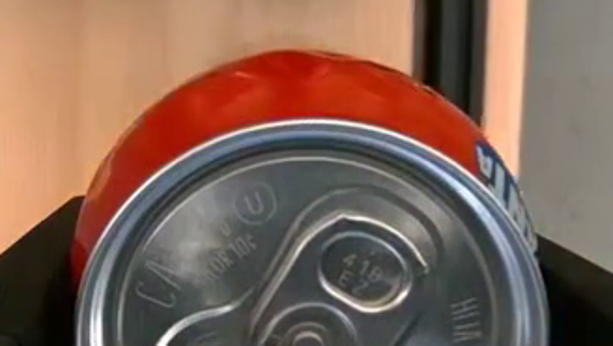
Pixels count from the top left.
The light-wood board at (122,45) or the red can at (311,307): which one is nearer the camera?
the red can
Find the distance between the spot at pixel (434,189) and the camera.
7.5 cm
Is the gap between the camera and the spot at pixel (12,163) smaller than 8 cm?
no
